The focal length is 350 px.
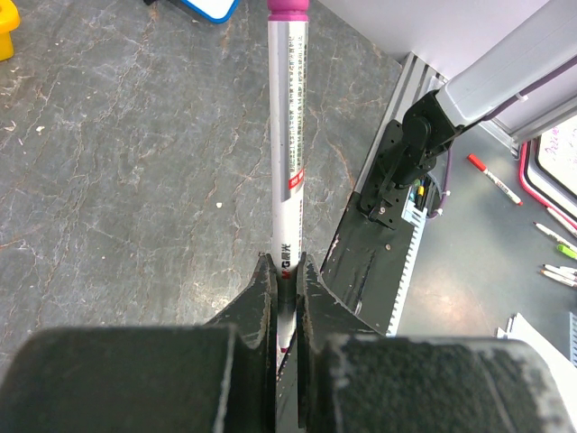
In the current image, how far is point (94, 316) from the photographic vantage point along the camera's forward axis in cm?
33.3

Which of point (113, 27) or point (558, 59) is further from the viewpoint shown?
point (113, 27)

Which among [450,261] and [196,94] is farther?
[450,261]

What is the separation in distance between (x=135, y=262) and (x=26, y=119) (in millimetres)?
191

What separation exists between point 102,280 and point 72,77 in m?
0.242

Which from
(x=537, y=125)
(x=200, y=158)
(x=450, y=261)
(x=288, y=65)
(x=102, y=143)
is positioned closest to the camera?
(x=288, y=65)

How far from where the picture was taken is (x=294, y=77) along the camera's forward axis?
9.8 cm

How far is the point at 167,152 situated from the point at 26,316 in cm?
21.7

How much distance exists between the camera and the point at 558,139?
2.626 feet

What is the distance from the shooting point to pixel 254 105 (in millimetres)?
500

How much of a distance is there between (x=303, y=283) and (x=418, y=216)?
0.484 meters

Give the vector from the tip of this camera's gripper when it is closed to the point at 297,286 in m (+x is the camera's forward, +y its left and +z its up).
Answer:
(-0.027, -0.003, -0.004)

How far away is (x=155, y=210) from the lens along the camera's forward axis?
391 mm

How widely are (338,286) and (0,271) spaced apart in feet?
1.153

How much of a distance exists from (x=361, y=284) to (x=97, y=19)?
480 mm

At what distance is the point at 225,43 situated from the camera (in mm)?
519

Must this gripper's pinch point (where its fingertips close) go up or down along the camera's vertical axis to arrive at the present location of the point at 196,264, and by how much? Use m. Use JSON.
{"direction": "down", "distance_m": 0.033}

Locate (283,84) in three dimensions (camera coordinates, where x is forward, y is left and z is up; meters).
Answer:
(0.099, 0.003, 0.037)

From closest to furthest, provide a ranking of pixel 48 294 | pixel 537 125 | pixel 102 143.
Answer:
pixel 48 294 → pixel 102 143 → pixel 537 125

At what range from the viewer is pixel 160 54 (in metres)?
0.465

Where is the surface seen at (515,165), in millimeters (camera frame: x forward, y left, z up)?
(716, -452, 106)

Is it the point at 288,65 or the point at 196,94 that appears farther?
the point at 196,94

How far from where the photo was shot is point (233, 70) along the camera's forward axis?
507mm

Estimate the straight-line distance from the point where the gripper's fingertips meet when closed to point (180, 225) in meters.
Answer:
0.278

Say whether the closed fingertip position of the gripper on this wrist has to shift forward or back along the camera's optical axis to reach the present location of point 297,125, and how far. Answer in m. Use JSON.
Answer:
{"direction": "back", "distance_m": 0.044}

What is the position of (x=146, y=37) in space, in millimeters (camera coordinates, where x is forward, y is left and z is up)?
(466, 196, 239)

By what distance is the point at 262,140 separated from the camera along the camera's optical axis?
0.485m
